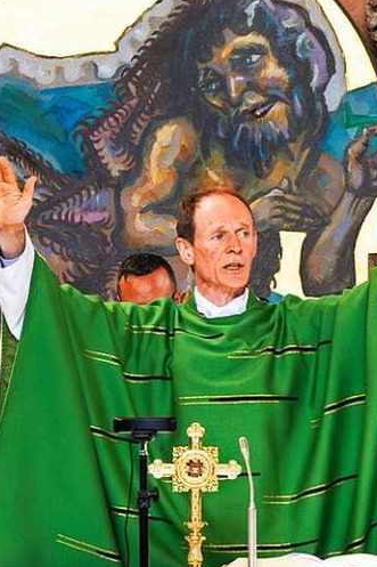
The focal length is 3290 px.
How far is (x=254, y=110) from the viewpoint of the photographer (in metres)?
14.9

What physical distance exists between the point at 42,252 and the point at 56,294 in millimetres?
4746

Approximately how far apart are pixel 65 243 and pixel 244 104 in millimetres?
1055

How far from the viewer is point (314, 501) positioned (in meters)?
9.76

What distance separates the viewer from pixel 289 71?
14921 mm

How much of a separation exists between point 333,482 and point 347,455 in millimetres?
93

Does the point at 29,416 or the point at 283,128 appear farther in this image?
the point at 283,128

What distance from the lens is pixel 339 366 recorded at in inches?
393

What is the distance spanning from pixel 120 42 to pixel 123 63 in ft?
0.32

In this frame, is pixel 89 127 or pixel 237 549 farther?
pixel 89 127

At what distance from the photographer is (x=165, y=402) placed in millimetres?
9972

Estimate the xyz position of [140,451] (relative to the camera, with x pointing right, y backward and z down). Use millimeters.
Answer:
(-116, -7977, 406)

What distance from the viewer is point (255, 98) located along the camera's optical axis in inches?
588

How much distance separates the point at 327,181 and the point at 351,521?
203 inches

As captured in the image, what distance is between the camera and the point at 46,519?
9427 millimetres

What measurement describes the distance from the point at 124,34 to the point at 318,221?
49.1 inches

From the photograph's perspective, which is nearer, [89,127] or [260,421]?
[260,421]

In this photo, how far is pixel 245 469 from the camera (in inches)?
382

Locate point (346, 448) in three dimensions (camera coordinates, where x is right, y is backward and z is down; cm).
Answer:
(47, -986, 49)

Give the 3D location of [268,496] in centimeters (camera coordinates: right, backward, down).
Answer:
(24, -976, 63)

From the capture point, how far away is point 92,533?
30.9ft
